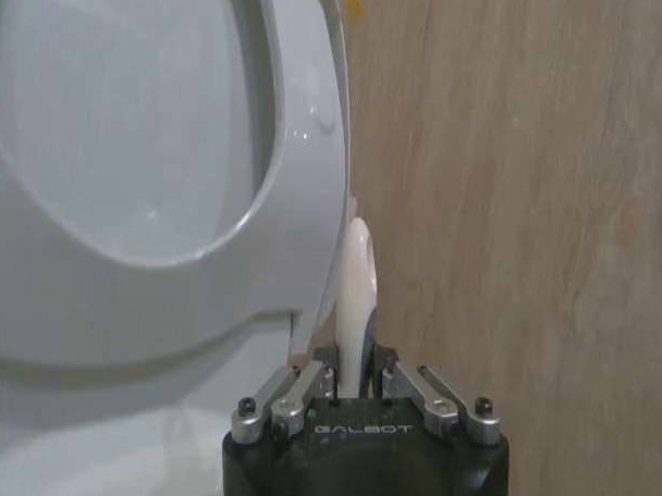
1. Need the farther of the point at 303,403 and the point at 517,114 from the camera.
Looks like the point at 517,114.
2. Please tell me the depth of the point at 620,116 as seen from the camera. (Unit: centimetres)
Maybe 45.1 centimeters.
3. Checking: how far is the point at 54,381 from my camera right now, in centimetres?
Maybe 25.9 centimeters.
